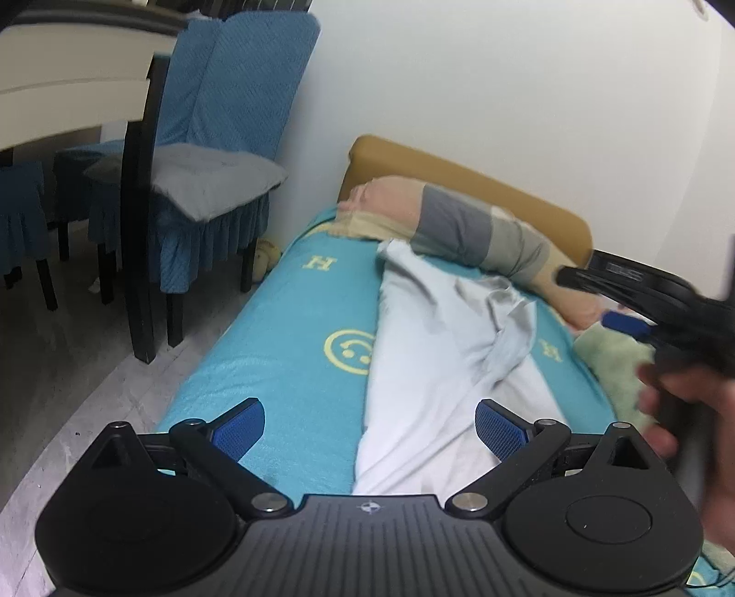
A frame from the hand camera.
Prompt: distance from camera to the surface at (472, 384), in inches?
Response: I'd say 14.0 in.

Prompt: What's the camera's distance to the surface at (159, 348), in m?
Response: 0.767 m from the camera.

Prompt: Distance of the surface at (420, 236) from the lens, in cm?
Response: It's about 64.9 cm away.

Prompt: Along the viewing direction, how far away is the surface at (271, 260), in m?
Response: That's 1.162 m.

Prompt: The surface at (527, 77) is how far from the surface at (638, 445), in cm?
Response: ~118.3 cm

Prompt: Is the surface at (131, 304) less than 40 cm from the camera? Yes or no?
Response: No.

